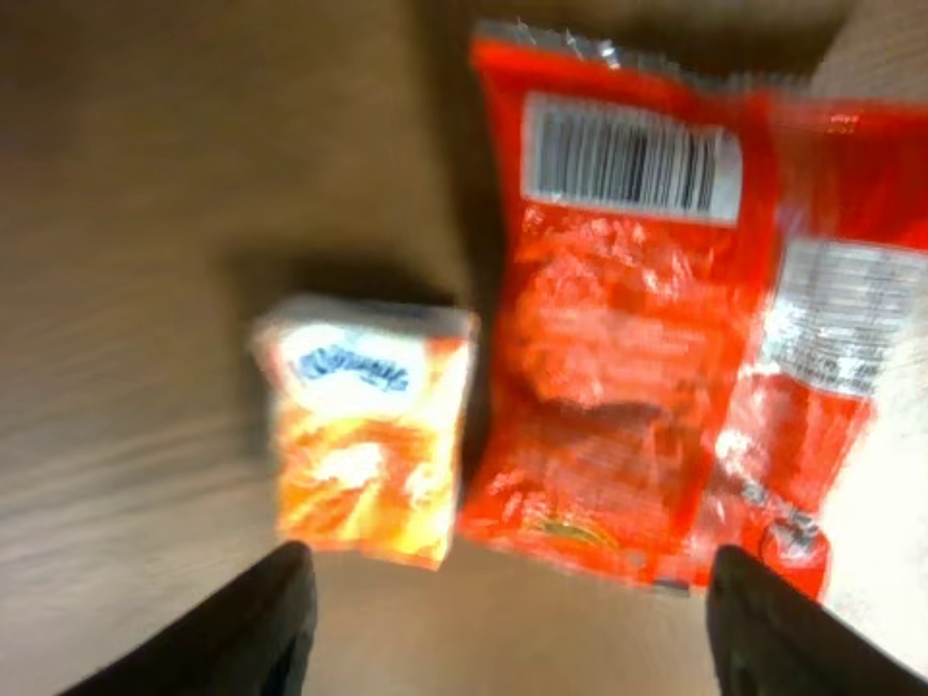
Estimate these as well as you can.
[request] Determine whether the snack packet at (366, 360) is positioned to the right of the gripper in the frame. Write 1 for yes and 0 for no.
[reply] 0
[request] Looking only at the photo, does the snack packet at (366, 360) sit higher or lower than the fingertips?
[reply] higher
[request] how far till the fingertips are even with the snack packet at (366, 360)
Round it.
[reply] 7 cm
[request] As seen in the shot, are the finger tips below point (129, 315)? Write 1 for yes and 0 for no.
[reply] 1
